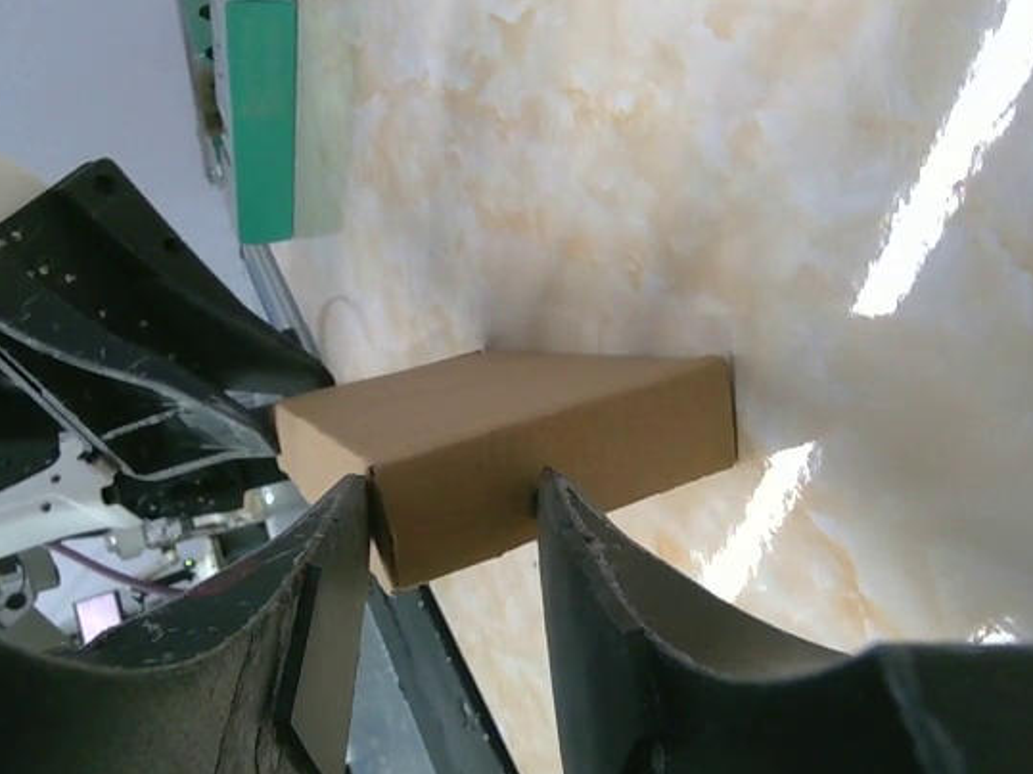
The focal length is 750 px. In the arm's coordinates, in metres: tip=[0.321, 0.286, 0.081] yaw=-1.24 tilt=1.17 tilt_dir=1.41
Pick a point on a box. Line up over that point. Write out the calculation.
Box: pixel (457, 437)
Spot straight below the gripper: (714, 425)
Offset right in the image ≈ 0.001 m
Offset up in the image ≈ 0.012 m
Image right, in the arm's axes = (cos(yaw), sin(yaw)) = (cos(-1.24), sin(-1.24)) = (0.325, -0.946)
Image up, in the arm's axes = (-sin(yaw), cos(yaw)) = (0.946, 0.325)
Move = offset right × image right + offset up × image up = 0.001 × (0.325, -0.946) + 0.012 × (0.946, 0.325) = (0.012, 0.003) m
Target = tip + move = (0.321, 0.286) + (0.012, 0.003) = (0.333, 0.289) m
Distance to move = √(0.012² + 0.003²) = 0.012 m
Lined up already (within 0.02 m)? 0.012 < 0.02, so yes
